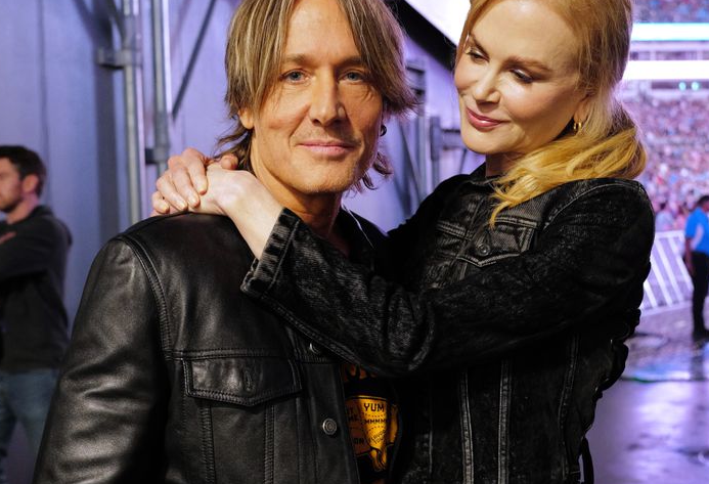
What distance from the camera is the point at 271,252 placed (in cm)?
130

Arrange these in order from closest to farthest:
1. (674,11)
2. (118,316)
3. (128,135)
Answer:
(118,316), (128,135), (674,11)

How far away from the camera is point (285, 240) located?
130 cm

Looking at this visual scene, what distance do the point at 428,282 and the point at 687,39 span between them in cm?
2985

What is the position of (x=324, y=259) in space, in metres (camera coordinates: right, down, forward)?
(-0.04, 0.02, 1.31)

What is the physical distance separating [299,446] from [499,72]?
0.65m

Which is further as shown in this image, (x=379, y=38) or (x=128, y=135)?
(x=128, y=135)

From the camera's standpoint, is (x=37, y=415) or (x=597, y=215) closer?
(x=597, y=215)

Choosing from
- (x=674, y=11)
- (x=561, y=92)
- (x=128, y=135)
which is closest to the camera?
(x=561, y=92)

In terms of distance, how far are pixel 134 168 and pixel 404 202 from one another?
16.7ft

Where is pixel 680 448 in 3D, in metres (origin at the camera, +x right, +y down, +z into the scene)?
(2.23, 1.41, 6.71)

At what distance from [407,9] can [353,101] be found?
850 centimetres

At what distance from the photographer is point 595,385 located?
1.55 meters

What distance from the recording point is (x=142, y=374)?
1.27 m

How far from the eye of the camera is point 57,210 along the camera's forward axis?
529 centimetres

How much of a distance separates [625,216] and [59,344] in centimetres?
358

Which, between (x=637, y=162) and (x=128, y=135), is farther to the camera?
(x=128, y=135)

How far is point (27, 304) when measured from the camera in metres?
4.53

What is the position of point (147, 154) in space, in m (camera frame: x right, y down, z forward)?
(-1.14, -0.49, 5.65)

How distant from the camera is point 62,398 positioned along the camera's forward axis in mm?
1269

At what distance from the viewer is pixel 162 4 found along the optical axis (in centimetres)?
558

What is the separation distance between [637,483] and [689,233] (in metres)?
7.12

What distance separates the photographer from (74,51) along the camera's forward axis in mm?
5382
